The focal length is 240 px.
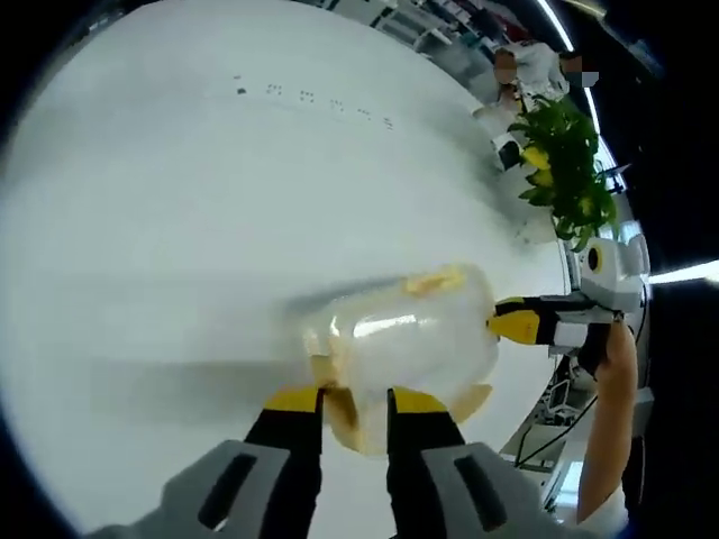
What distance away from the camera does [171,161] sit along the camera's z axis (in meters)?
0.140

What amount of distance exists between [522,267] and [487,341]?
0.392m

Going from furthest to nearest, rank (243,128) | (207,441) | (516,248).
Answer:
(516,248), (243,128), (207,441)

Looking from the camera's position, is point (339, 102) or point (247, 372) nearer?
point (247, 372)

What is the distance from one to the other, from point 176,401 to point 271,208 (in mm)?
172

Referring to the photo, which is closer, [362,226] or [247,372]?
[247,372]

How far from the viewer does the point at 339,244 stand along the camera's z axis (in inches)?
8.39

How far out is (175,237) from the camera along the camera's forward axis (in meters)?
0.139

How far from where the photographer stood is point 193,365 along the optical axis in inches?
5.15

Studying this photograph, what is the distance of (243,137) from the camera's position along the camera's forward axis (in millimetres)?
179

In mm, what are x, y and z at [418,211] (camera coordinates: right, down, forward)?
(78, -84, 281)

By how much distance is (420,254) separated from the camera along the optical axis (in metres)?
0.267

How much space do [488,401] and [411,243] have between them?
28.7 centimetres

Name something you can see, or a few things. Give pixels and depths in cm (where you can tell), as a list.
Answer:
- yellow plastic latch (436, 281)
- white table (169, 225): 13.7 cm
- clear plastic rectangular food container (402, 343)

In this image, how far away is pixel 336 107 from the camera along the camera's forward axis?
0.248 m

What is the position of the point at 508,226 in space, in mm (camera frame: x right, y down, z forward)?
(354, -122, 458)

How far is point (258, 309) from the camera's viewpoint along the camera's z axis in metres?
0.165

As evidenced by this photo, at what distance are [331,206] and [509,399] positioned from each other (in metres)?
0.466
